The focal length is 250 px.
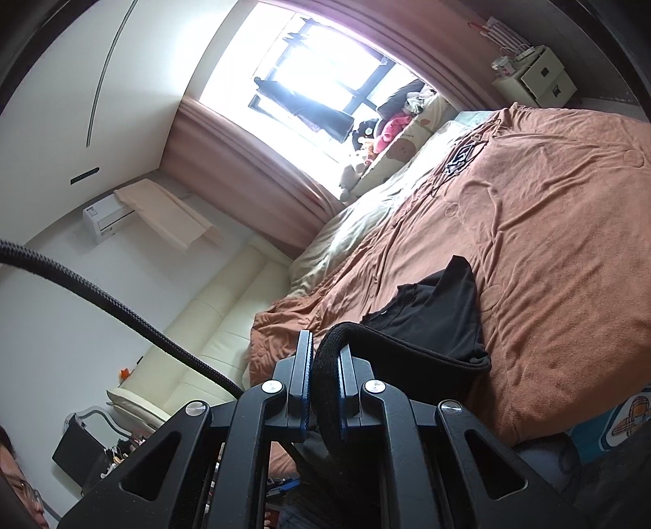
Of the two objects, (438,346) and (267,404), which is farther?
(438,346)

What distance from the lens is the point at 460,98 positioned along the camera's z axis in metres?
1.224

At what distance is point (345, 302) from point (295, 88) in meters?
2.014

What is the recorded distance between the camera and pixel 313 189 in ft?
6.187

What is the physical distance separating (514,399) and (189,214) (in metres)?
2.195

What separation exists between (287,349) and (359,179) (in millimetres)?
1340

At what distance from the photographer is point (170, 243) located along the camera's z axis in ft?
5.364

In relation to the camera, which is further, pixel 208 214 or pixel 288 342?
pixel 208 214

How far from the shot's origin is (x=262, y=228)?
222.3 cm

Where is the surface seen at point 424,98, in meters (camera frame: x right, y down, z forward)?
(0.712, -1.304, 1.460)

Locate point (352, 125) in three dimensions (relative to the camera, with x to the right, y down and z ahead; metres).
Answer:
(0.227, -1.292, 1.942)

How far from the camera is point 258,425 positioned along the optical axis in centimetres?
6.3

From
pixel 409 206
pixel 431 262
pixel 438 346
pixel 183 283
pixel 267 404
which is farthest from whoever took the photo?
pixel 183 283

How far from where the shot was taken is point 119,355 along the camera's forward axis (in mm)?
1093

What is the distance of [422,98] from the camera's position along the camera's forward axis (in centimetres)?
146.5

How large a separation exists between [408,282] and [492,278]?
11.61 inches

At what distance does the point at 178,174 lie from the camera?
2058 mm
